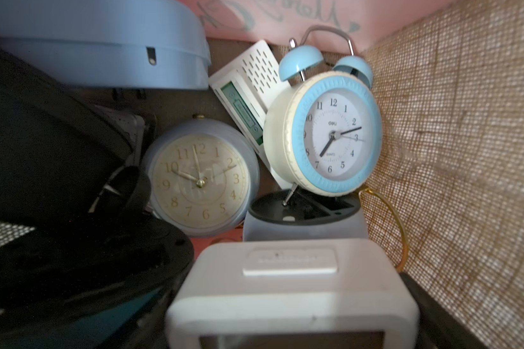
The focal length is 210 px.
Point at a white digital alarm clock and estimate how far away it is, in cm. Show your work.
Pixel: (307, 301)
Opposite edges: (173, 301), (414, 301)
Apparent span = 414 − 173 = 241 px
True span ≈ 7.0 cm
Distance = focal length × true span ÷ apparent span = 210 × 7.0 ÷ 241 = 6.1 cm
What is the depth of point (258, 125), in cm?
18.2
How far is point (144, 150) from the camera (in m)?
0.159
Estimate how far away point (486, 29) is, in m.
0.091
